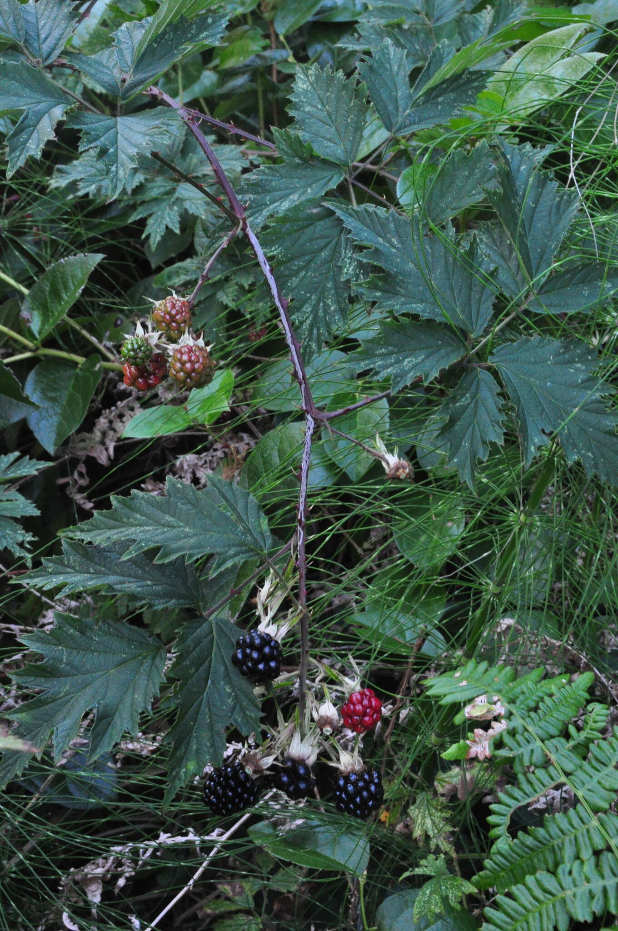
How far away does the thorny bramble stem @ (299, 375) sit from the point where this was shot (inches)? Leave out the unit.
15.4

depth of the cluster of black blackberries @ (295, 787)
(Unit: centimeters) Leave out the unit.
36.1

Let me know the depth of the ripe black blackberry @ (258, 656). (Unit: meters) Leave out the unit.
0.352

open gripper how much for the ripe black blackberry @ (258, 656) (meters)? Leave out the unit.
0.019

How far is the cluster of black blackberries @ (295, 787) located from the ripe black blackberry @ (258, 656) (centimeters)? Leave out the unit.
5.3

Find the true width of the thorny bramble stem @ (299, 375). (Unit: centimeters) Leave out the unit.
0.4

